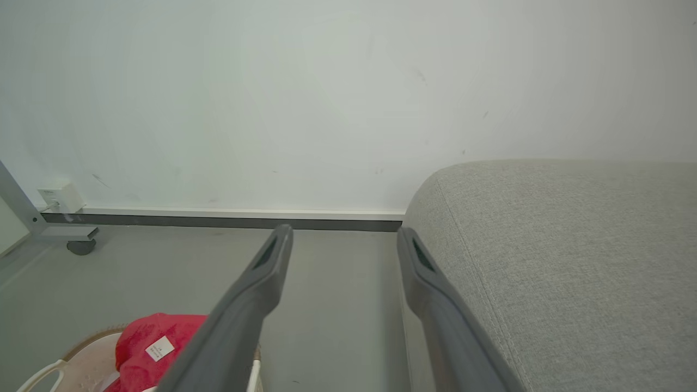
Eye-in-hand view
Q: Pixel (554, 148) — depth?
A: Roughly 0.62 m.
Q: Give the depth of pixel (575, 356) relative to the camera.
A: Roughly 0.17 m.
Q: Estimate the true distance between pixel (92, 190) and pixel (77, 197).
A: Roughly 0.06 m.
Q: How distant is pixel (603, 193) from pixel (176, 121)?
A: Roughly 0.83 m.
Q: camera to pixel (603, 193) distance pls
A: Roughly 0.29 m.
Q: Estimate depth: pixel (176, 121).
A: Roughly 0.65 m.
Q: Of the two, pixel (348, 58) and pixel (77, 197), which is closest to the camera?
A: Pixel (348, 58).
